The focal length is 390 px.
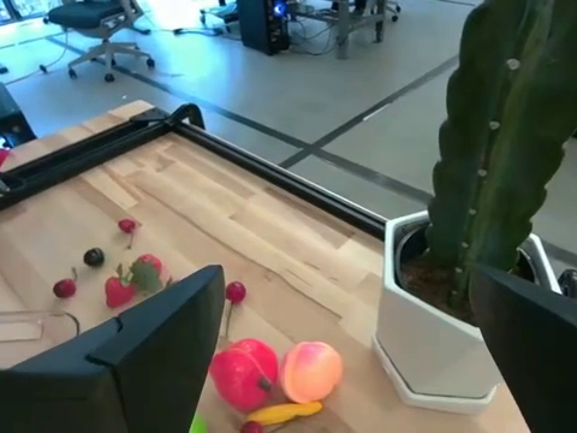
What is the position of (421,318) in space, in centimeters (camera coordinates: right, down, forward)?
(9.6, 7.3, 27.7)

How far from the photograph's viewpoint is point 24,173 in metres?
0.681

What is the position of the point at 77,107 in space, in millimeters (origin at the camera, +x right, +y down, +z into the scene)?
(-1557, -809, 3020)

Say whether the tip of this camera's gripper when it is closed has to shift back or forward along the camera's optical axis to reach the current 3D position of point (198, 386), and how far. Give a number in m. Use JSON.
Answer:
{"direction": "back", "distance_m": 0.017}

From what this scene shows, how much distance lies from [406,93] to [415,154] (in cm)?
83.3

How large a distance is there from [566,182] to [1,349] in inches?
94.81

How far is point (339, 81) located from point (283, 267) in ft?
9.357

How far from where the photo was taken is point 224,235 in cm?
55.2

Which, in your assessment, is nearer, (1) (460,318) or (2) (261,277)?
(1) (460,318)

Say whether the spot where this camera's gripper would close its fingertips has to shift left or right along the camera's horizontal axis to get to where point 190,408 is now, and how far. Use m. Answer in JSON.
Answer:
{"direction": "left", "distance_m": 0.041}

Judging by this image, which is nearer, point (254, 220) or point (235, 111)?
point (254, 220)

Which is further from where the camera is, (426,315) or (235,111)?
(235,111)

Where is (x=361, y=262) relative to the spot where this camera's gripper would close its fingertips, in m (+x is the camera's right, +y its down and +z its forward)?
(0.073, 0.041, 0.385)

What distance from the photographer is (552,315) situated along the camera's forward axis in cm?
7.2

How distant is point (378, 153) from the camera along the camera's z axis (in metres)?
2.271

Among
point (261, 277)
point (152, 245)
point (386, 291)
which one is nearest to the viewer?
point (386, 291)

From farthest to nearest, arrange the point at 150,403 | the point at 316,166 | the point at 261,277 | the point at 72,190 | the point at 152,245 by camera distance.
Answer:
the point at 316,166, the point at 72,190, the point at 152,245, the point at 261,277, the point at 150,403

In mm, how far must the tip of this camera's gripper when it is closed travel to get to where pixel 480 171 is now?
144

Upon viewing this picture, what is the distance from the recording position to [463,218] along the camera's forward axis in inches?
9.66

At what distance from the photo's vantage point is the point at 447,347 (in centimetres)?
27.4

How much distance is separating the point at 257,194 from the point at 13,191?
14.84 inches

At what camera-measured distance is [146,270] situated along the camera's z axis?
0.478m

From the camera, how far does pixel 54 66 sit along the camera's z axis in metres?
3.658

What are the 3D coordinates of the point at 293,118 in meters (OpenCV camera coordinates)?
(0.041, -0.667, 2.666)

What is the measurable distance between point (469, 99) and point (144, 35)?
4.833 meters

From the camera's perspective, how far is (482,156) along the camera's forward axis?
20.8 centimetres

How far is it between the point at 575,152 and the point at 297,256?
2427 millimetres
